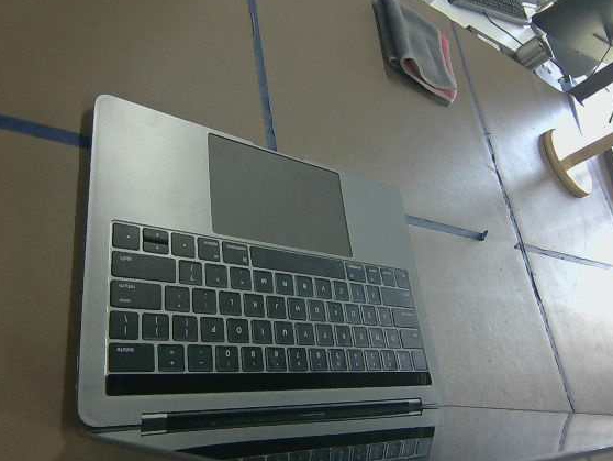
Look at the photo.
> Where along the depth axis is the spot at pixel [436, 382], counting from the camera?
18 in.
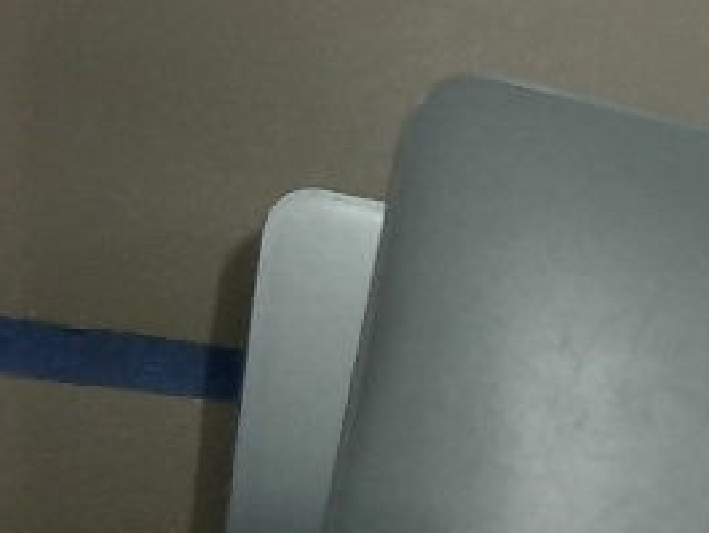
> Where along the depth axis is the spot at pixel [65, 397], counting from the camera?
9 in.
